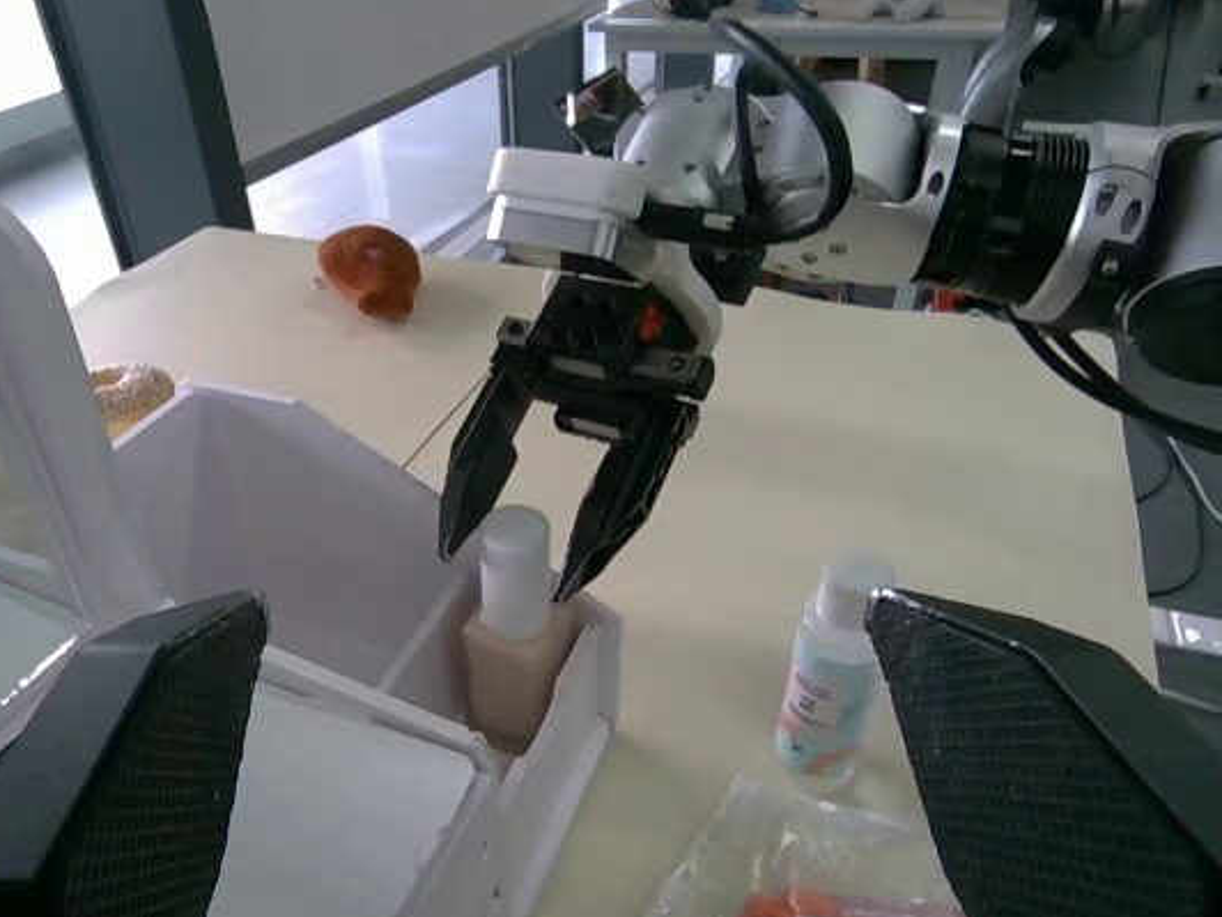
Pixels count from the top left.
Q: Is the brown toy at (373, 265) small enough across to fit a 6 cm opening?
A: no
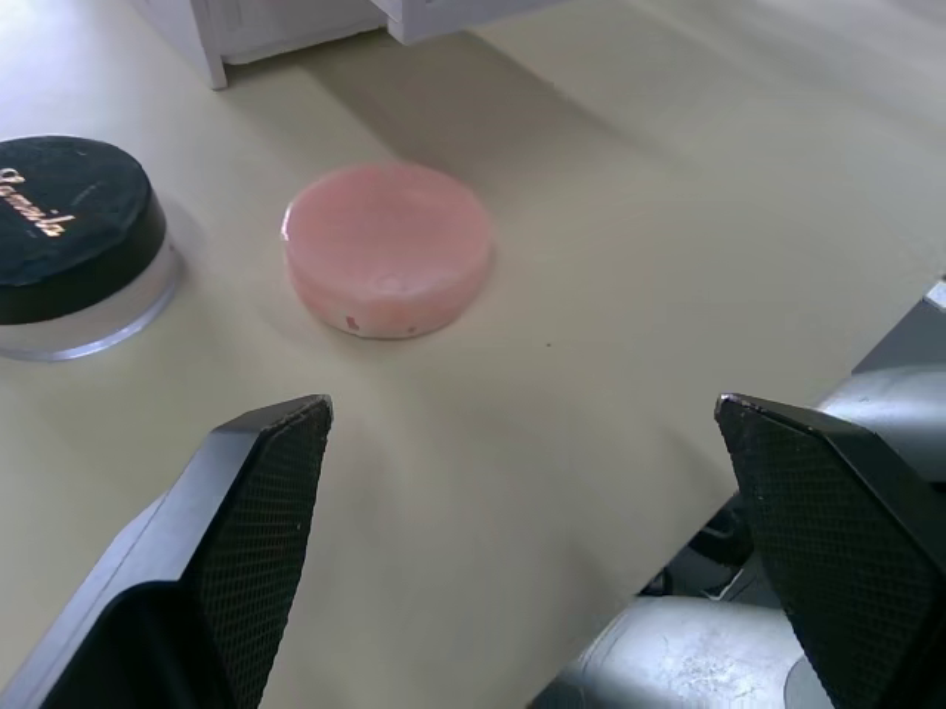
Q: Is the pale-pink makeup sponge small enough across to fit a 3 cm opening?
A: no
